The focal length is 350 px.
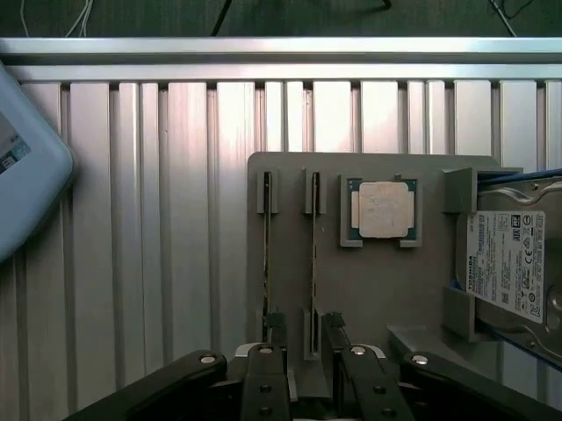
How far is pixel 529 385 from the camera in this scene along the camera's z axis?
293mm

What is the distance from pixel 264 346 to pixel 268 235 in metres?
0.164

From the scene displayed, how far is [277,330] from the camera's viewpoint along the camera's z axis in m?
0.128

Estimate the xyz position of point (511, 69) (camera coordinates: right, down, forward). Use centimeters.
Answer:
(19.7, -12.4, 29.1)

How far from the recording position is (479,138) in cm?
28.9

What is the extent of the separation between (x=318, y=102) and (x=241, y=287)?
6.52 inches

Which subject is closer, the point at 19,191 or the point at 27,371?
the point at 19,191

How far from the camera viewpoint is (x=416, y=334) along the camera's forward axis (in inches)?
10.59

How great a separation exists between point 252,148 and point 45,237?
184 millimetres

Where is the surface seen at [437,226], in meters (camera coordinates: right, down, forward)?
(0.128, 0.010, 0.280)

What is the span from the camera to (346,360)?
0.100m

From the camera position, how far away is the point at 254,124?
0.936ft

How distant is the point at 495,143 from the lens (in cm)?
29.5

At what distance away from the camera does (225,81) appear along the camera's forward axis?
0.940 feet

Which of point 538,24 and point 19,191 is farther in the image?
point 538,24

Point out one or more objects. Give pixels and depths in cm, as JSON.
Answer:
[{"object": "hard drive", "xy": [506, 262], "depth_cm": 21.4}, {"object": "ram", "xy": [313, 254], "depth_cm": 26.1}, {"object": "silver processor", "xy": [384, 209], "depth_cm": 26.5}, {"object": "holder", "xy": [369, 289], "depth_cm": 27.9}, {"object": "ribbed aluminium bench", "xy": [158, 219], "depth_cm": 28.3}]

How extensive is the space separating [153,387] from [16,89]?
0.268m
